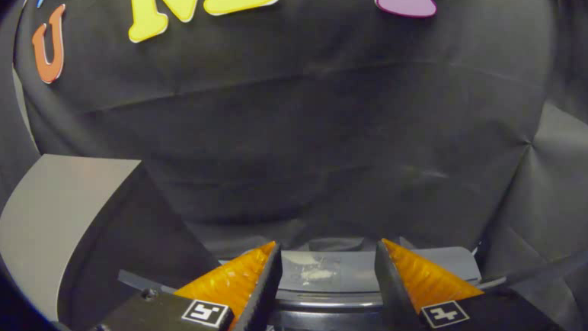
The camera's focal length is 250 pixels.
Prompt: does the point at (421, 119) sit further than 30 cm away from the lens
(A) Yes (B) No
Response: (A) Yes

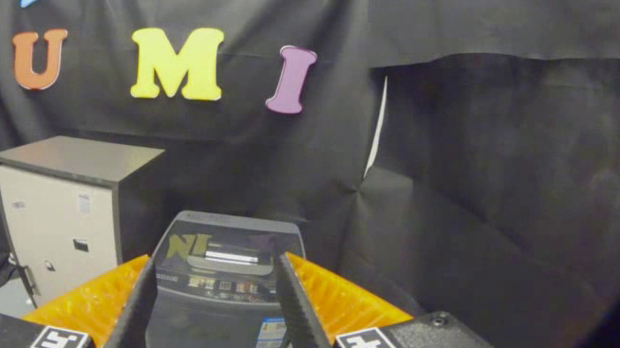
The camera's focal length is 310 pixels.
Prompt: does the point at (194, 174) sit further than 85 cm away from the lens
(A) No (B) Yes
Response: (B) Yes

